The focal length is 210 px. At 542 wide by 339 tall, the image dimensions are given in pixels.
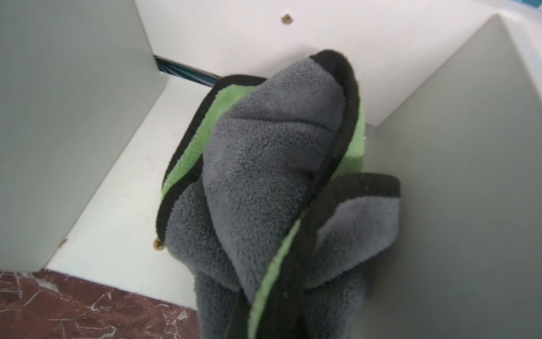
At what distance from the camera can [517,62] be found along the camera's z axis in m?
0.077

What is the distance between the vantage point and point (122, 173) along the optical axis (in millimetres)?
144

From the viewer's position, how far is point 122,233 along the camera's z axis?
130 millimetres

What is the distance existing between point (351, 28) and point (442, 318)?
0.125 metres

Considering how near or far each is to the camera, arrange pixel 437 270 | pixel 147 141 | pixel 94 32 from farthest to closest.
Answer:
pixel 147 141 → pixel 94 32 → pixel 437 270

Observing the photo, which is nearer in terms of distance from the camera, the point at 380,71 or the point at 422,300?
the point at 422,300

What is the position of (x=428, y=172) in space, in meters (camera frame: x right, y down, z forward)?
(0.077, 0.001, 0.104)

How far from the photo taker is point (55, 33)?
92 mm

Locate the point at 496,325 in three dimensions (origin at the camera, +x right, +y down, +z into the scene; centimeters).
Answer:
(6.7, 4.3, 6.5)

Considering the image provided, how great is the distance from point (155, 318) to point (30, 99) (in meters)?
0.332

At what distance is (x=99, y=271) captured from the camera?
12.1cm

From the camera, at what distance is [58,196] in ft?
0.375

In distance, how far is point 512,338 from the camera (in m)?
0.061

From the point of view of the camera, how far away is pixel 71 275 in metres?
0.119

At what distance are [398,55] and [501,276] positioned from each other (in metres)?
0.101

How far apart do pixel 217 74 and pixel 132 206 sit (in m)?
0.100

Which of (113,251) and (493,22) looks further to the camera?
(113,251)

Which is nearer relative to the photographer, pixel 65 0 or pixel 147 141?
pixel 65 0

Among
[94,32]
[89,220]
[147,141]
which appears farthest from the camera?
[147,141]

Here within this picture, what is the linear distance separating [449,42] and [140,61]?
0.182 metres

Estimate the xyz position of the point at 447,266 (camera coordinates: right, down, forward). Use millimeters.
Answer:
(68, 35, 84)

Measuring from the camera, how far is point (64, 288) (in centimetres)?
31.1

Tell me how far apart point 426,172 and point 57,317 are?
0.459 metres
